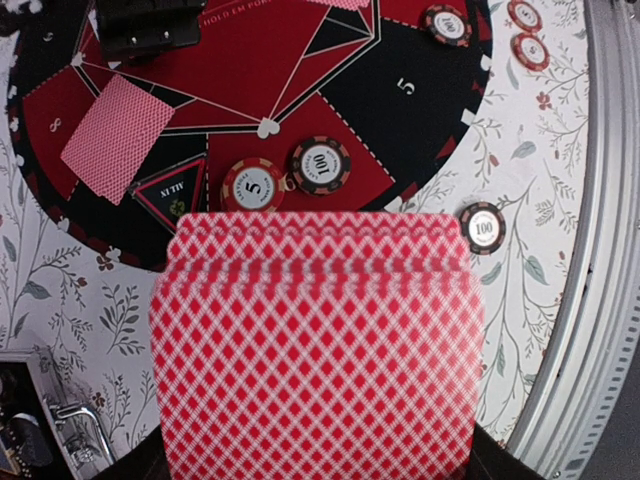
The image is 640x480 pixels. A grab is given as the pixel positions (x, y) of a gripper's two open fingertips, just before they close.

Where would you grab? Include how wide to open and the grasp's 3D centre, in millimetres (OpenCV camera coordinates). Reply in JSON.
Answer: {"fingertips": [[276, 162], [363, 174]], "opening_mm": 61, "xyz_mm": [2, -47, 234]}

